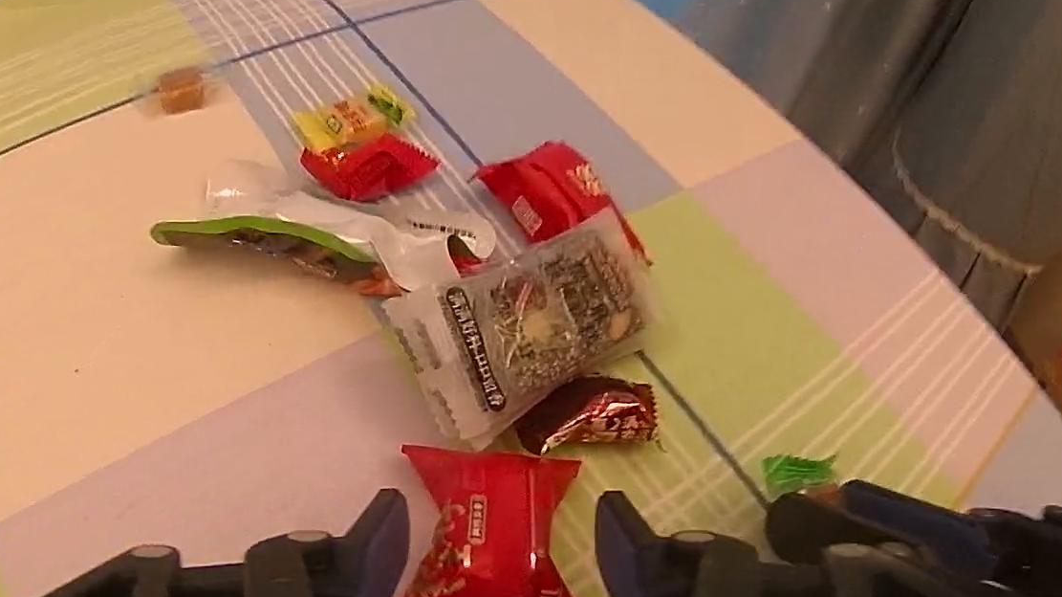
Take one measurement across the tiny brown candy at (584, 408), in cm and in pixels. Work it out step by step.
Real size ~ 1.9 cm
Edge pixels: (581, 378), (589, 442)
Size in the image = sqrt((589 - 581)**2 + (442 - 378)**2) = 64 px
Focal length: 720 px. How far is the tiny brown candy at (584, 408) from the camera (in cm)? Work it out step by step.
Depth = focal length * real size / size in the image = 720 * 1.9 / 64 = 21.4 cm
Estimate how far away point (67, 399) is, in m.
0.200
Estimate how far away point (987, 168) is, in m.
0.937
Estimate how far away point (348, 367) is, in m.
0.226
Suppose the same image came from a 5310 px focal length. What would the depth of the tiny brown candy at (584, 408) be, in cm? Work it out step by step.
Depth = focal length * real size / size in the image = 5310 * 1.9 / 64 = 157.6 cm
